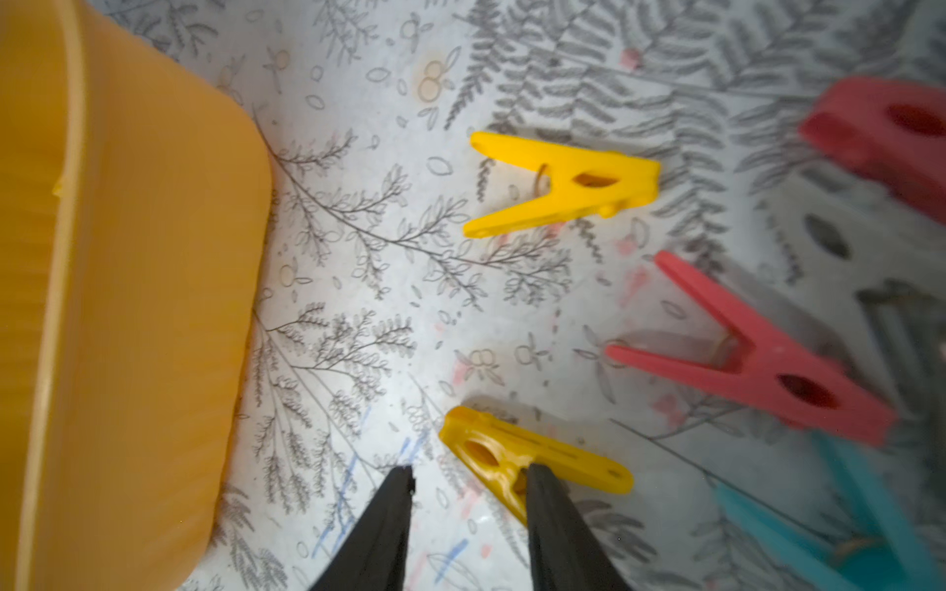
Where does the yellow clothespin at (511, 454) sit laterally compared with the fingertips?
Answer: 0.012 meters right.
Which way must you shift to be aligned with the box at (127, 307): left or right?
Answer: For the box at (127, 307), it's left.
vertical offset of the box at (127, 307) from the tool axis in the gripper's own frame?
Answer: A correction of 0.041 meters up.
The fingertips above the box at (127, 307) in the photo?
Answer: No.
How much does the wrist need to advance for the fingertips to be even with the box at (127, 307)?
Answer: 0.023 meters forward.
